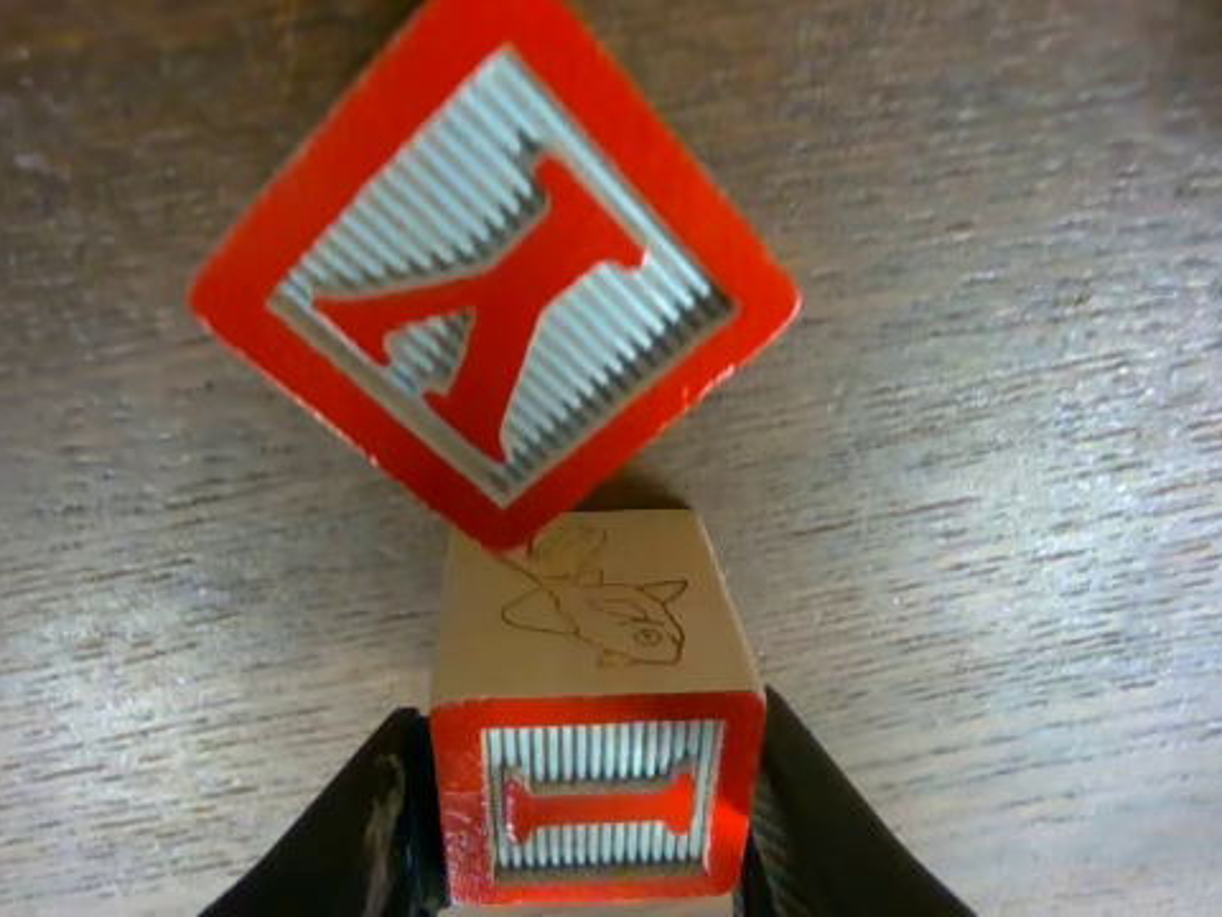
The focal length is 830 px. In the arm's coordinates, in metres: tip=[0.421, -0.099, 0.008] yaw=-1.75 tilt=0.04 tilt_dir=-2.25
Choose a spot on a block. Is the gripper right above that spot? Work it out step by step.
Block: at (599, 701)
Spot straight below the gripper: (555, 752)
Gap right in the picture ≈ 0.003 m
Gap up in the picture ≈ 0.022 m
Picture right, in the arm's axes = (cos(yaw), sin(yaw)) = (cos(-1.75), sin(-1.75)) = (-0.178, -0.984)
Picture up, in the arm's axes = (-sin(yaw), cos(yaw)) = (0.984, -0.178)
Move = gap right * picture right + gap up * picture up = 0.003 * (-0.178, -0.984) + 0.022 * (0.984, -0.178) = (0.021, -0.007) m
Goal = tip + move = (0.421, -0.099) + (0.021, -0.007) = (0.442, -0.106) m
Distance to move = sqrt(0.021^2 + (-0.007)^2) = 0.022 m
Lined up (within 0.02 m)? 0.022 >= 0.02, so no
